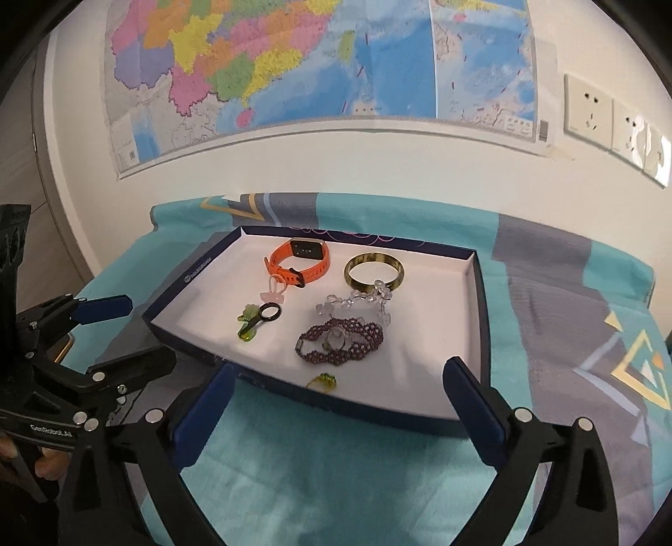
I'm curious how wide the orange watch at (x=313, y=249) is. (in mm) 64 mm.
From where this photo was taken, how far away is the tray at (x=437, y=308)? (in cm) 23 cm.
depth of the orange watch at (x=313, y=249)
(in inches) 11 in.
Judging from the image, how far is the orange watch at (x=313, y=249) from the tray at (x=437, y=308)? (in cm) 15 cm.
